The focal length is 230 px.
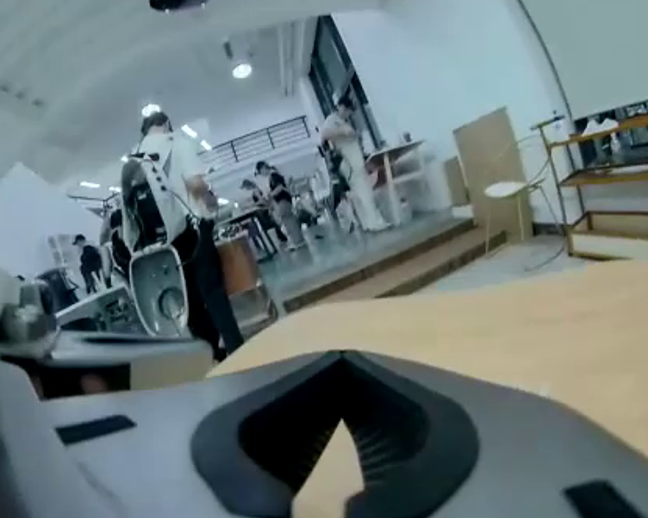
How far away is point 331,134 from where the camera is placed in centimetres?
222.6

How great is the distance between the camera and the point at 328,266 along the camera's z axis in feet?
6.818

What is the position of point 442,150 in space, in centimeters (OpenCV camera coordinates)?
(120.0, -109.2, 206.2)

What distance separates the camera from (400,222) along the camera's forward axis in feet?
7.451

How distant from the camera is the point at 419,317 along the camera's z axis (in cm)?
44.9

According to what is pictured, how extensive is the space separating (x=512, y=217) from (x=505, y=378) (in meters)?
1.830

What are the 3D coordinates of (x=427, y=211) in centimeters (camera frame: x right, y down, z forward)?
(115.1, -52.2, 244.9)

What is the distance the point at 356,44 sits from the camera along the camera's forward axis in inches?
98.49

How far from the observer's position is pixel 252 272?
171.5cm

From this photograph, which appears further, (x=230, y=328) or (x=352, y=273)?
(x=352, y=273)

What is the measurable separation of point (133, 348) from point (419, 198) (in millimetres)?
2840

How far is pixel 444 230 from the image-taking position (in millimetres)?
1859

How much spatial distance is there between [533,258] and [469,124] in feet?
3.991

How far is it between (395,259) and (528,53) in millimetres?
1732

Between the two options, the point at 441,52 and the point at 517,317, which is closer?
the point at 517,317

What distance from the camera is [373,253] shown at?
1.980 m

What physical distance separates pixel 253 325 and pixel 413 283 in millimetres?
1212

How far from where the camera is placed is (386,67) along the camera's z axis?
222.8 centimetres

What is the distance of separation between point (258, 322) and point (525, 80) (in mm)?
2544

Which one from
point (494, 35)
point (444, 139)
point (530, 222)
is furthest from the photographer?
point (444, 139)

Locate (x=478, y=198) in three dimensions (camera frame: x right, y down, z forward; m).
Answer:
(1.372, -0.517, 1.800)

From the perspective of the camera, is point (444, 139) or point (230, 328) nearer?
point (230, 328)

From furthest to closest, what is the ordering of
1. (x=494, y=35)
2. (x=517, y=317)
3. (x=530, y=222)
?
1. (x=530, y=222)
2. (x=494, y=35)
3. (x=517, y=317)
